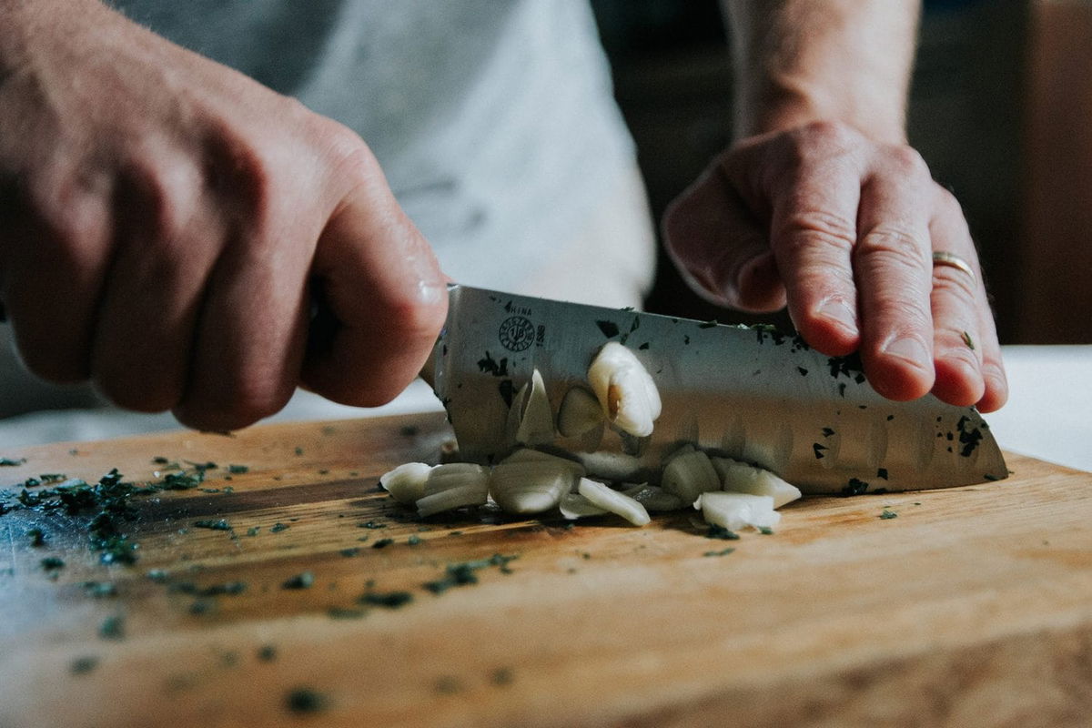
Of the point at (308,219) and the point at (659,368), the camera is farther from the point at (659,368).
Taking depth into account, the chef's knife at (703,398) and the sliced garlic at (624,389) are 1.1 inches apart.
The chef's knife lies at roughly 16.6 inches from the camera.
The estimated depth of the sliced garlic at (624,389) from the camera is 16.1 inches.
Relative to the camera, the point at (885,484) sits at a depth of 16.6 inches.
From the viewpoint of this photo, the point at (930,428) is 16.6 inches away.
